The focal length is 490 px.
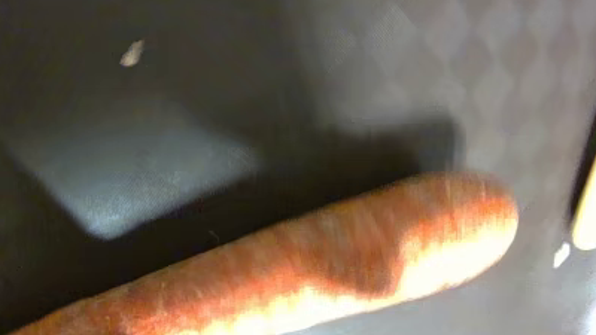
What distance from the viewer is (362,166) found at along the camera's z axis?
12.4 centimetres

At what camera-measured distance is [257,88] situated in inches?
4.12

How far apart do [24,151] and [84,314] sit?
3.3 centimetres

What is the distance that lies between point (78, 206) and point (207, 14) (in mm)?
46

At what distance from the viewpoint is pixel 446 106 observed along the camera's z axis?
0.429 ft

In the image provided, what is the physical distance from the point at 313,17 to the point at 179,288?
0.207 feet

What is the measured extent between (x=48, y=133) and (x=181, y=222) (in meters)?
0.032

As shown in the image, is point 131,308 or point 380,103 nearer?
point 131,308

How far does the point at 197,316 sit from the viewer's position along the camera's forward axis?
92mm

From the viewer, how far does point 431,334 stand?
0.157m

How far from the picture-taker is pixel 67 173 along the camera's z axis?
92 millimetres

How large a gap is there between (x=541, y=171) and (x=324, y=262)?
3.72 inches

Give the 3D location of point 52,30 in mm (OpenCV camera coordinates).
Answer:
(-43, -24, 84)

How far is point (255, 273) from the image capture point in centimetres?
9.7

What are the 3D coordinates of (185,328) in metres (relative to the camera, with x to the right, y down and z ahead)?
(-0.022, 0.031, 0.092)

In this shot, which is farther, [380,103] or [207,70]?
[380,103]

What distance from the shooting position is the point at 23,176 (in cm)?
8.8

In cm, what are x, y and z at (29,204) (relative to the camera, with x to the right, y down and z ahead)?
(-5.1, 0.7, 9.0)

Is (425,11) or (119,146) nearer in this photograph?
(119,146)

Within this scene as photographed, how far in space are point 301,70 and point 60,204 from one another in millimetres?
57

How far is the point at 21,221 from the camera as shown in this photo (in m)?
0.090
